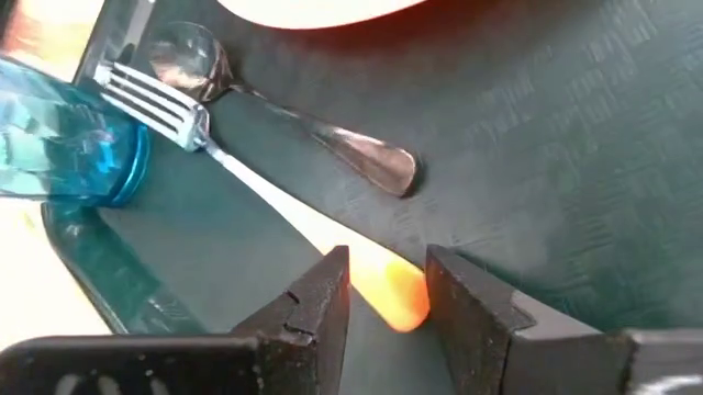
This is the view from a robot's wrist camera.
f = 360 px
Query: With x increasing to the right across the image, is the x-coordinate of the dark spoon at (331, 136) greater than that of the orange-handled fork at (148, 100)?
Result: yes
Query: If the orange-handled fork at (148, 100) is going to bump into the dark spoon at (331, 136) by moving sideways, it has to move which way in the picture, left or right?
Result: right
